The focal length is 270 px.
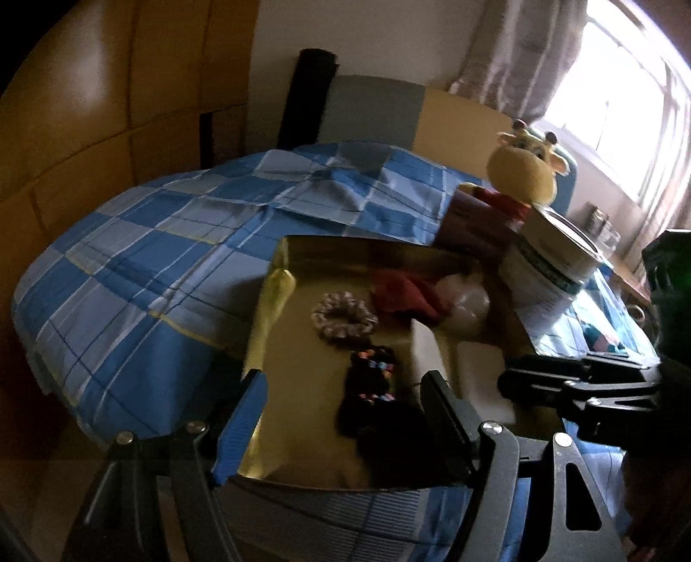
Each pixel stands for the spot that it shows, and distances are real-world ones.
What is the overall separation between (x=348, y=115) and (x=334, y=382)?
3.273ft

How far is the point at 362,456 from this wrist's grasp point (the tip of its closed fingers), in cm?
11.0

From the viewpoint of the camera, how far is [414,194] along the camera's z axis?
60.3cm

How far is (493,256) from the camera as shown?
1.081 ft

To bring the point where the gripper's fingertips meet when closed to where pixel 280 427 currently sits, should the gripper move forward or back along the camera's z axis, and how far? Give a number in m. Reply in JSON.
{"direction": "forward", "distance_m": 0.071}

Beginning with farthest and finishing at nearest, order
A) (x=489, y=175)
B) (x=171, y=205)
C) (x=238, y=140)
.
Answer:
1. (x=238, y=140)
2. (x=171, y=205)
3. (x=489, y=175)

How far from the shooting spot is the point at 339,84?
792 mm

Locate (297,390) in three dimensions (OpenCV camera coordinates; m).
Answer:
(-0.041, 0.080, 0.230)

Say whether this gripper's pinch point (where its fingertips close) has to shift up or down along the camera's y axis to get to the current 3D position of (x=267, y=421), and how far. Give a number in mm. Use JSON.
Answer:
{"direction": "down", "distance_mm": 67}

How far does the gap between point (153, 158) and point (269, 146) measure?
680 mm

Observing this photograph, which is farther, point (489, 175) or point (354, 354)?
point (489, 175)

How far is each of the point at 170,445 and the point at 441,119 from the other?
43.80 inches

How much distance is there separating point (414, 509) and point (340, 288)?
0.848ft

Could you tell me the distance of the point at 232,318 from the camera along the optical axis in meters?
0.28

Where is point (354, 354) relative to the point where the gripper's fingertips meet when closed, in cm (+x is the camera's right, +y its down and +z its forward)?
(1.1, 1.2, 10.1)

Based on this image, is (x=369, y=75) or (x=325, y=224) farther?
(x=369, y=75)

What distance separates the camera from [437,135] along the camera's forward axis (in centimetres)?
80.9

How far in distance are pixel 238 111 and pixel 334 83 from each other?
0.55 metres

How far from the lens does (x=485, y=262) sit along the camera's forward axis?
0.34 metres

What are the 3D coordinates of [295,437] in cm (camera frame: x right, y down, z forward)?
(-3.9, 11.2, 19.7)

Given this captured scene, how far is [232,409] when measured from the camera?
0.08 metres

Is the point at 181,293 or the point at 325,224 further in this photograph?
the point at 325,224

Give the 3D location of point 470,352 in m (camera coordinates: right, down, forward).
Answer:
(0.138, 0.055, 0.261)

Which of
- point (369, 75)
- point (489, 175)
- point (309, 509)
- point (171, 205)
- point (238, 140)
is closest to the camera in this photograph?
point (309, 509)

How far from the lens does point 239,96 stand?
95.9 centimetres

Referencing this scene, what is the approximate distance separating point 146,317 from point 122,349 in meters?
0.05

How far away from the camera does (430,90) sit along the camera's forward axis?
0.74m
